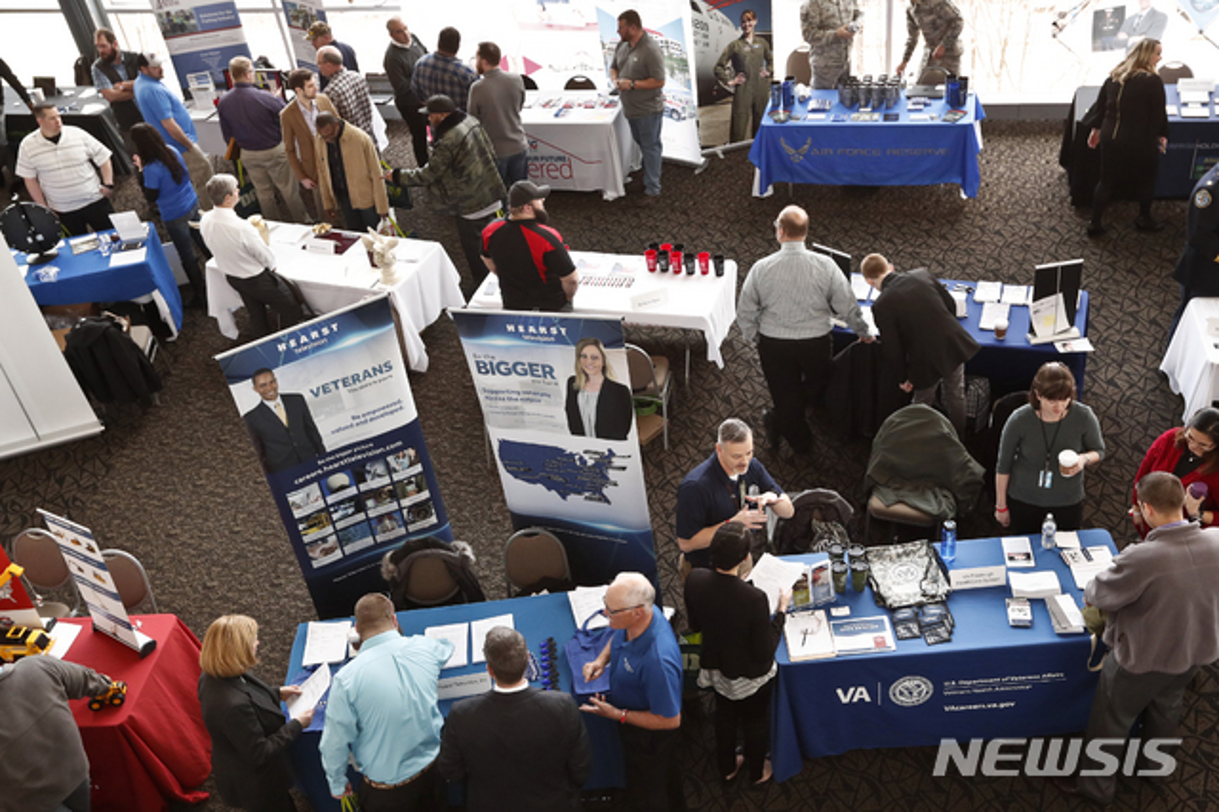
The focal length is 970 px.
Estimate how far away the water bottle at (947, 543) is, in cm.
402.7
